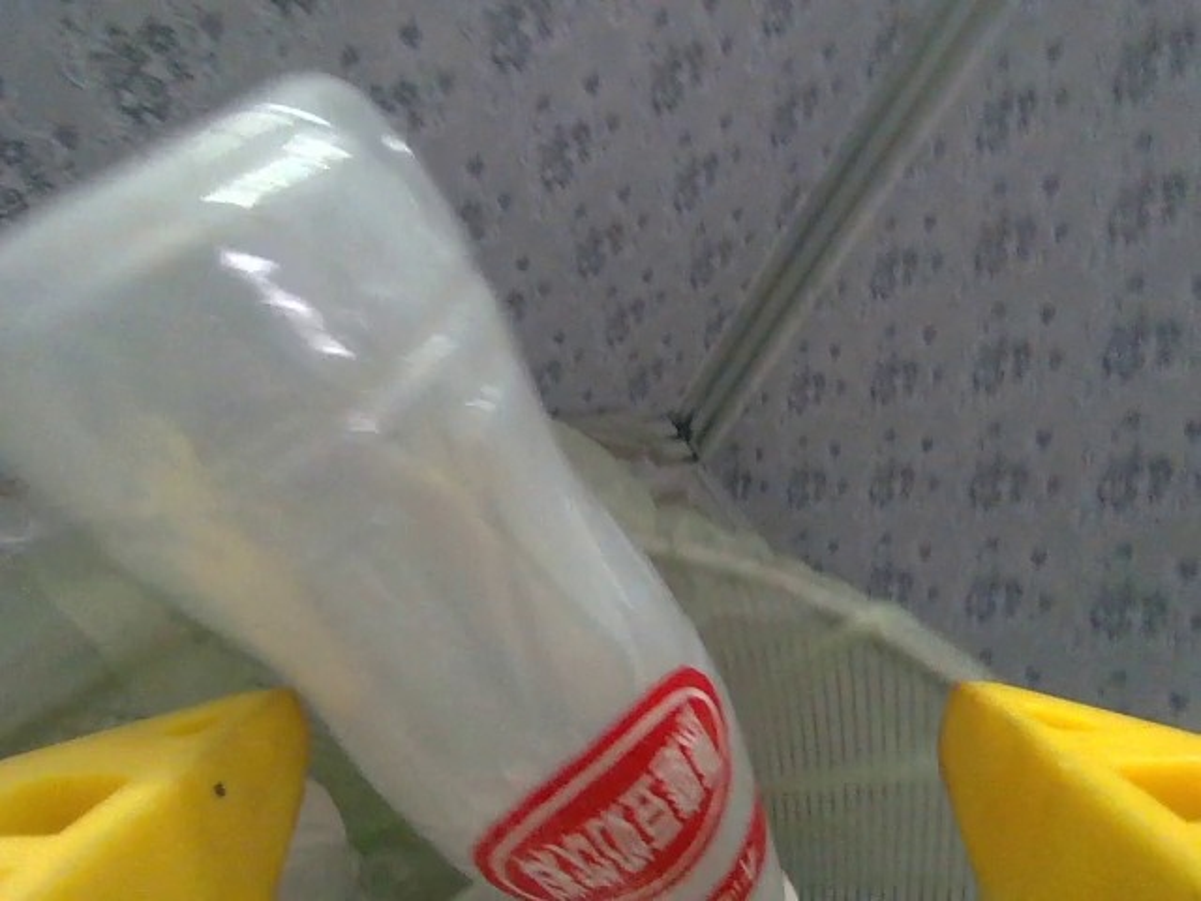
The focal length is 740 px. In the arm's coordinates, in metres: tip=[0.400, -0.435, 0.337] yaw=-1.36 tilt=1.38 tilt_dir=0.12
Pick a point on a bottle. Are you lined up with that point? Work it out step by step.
Bottle: pixel (265, 383)
Going straight down, the gripper lands at: (620, 728)
Gap right in the picture ≈ -0.051 m
Gap up in the picture ≈ 0.007 m
Picture right, in the arm's axes = (cos(yaw), sin(yaw)) = (cos(-1.36), sin(-1.36)) = (0.209, -0.978)
Picture up, in the arm's axes = (-sin(yaw), cos(yaw)) = (0.978, 0.209)
Move = gap right · picture right + gap up · picture up = -0.051 · (0.209, -0.978) + 0.007 · (0.978, 0.209) = (-0.004, 0.051) m
Goal = tip + move = (0.400, -0.435) + (-0.004, 0.051) = (0.396, -0.384) m
Distance to move = √((-0.004)² + 0.051²) = 0.051 m
Lined up (within 0.02 m)? 0.051 ≥ 0.02, so no
